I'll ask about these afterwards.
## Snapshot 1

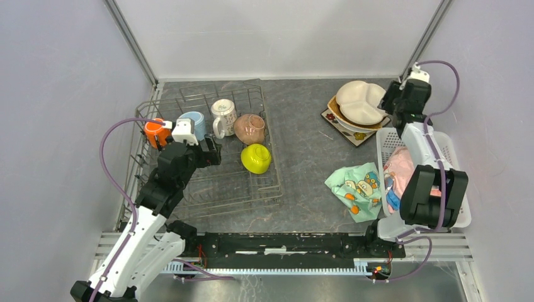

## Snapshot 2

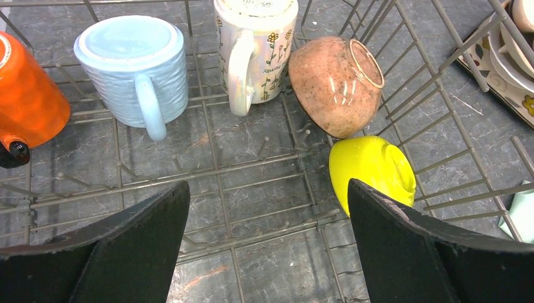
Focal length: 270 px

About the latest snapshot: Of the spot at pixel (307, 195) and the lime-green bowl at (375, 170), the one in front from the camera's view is the lime-green bowl at (375, 170).
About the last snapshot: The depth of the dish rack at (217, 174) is thirty-six centimetres.
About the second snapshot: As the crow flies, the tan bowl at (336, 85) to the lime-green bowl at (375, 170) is ten centimetres.
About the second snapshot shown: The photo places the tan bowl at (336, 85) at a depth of twenty-eight centimetres.
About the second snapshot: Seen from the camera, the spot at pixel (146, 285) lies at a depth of ten centimetres.
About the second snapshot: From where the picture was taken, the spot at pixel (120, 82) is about twenty-five centimetres away.
